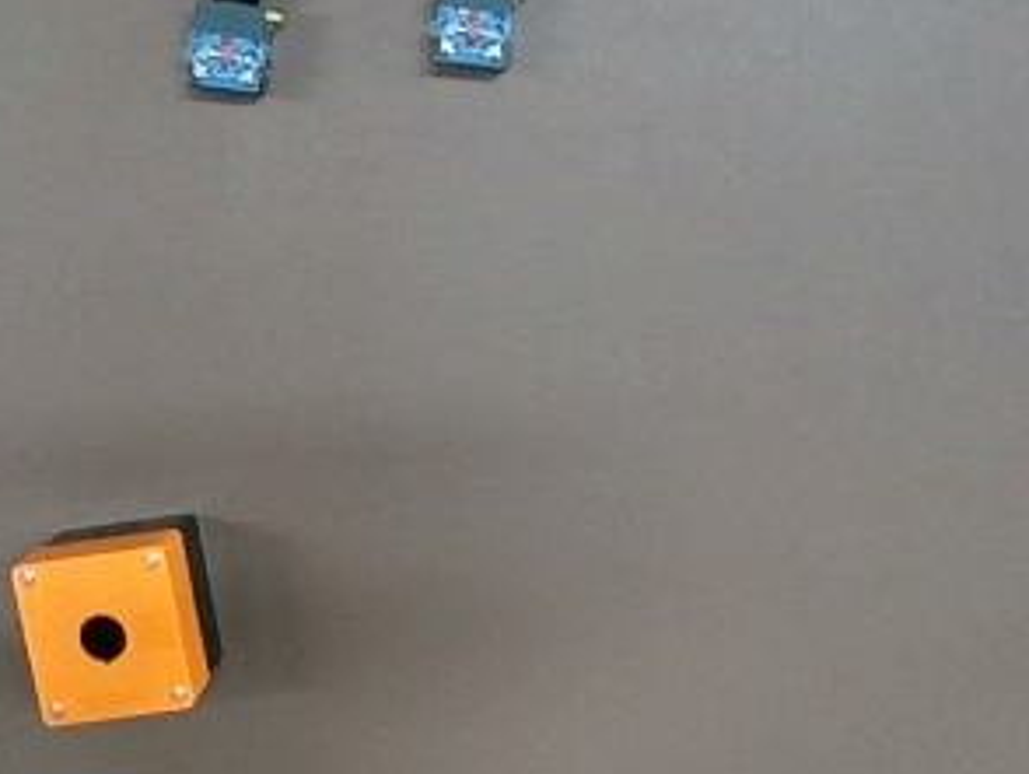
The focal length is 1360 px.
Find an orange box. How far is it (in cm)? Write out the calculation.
Pixel: (117, 614)
Edges: (26, 638), (212, 607)
Size in the image = √((212 - 26)² + (638 - 607)²) = 189 px
Actual size ≈ 8.5 cm
Distance = focal length × actual size / size in the image = 1360 × 8.5 / 189 = 61.2 cm
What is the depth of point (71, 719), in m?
0.623
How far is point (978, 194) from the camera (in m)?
0.633
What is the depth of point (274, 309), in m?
0.652
